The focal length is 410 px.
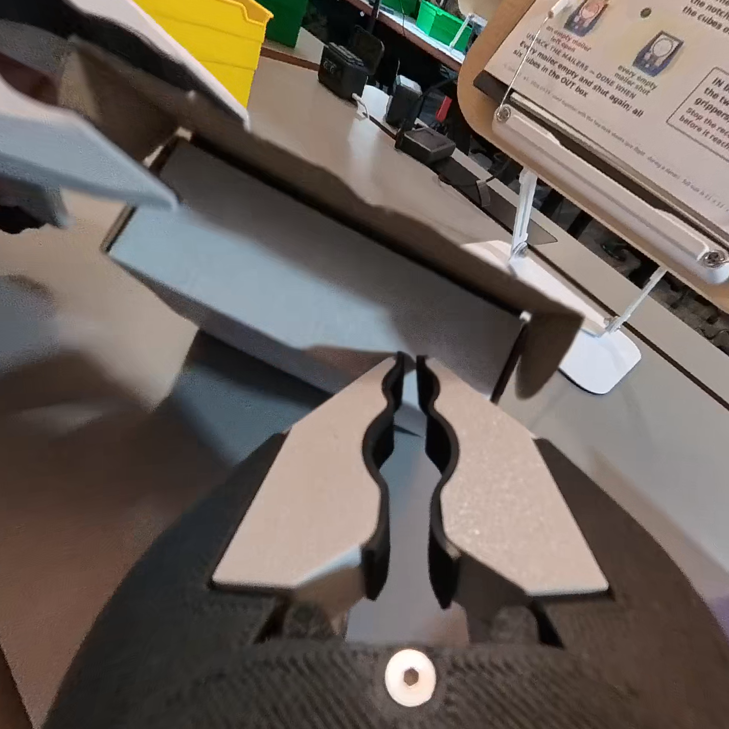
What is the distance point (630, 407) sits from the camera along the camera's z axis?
0.359m

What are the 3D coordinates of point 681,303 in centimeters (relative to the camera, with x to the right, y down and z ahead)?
(250.4, -47.0, 298.1)

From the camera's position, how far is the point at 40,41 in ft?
0.533

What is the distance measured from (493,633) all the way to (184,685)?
0.131 ft

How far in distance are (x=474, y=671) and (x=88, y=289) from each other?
280mm

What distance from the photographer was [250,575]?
2.59 inches

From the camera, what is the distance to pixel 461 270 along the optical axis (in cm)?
15.0

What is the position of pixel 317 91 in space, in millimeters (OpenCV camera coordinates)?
(-65, -432, 709)

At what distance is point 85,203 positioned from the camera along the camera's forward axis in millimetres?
313

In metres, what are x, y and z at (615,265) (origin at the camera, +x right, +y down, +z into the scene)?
(2.046, -0.784, 3.152)

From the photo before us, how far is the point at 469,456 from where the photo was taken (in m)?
0.085

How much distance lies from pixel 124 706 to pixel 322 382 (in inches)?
6.37

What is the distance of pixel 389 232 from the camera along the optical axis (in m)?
0.153

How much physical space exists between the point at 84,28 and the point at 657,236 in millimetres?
315

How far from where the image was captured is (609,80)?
0.294 metres

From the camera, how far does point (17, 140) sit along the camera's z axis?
0.414 feet

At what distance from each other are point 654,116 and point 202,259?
1.038 ft

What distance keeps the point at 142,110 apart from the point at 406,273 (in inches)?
3.90
